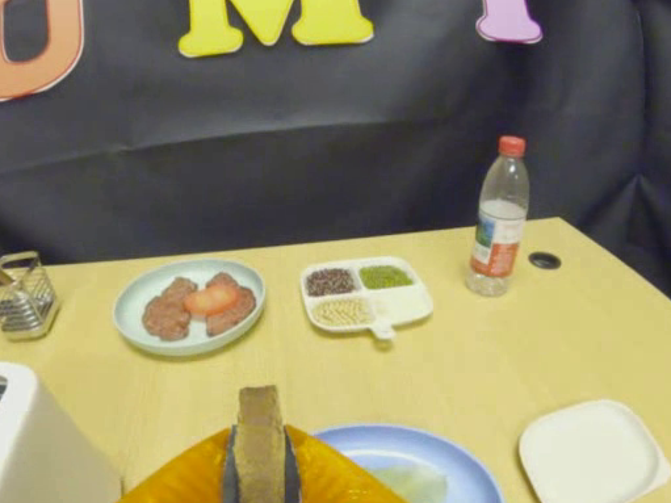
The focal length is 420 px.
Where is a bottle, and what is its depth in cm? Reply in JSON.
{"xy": [502, 208], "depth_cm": 48.1}
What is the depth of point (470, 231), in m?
0.748
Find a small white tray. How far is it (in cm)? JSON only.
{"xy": [402, 304], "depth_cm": 52.7}
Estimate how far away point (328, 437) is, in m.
0.329
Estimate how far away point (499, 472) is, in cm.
28.0
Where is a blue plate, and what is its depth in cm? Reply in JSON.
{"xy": [378, 444], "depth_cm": 32.2}
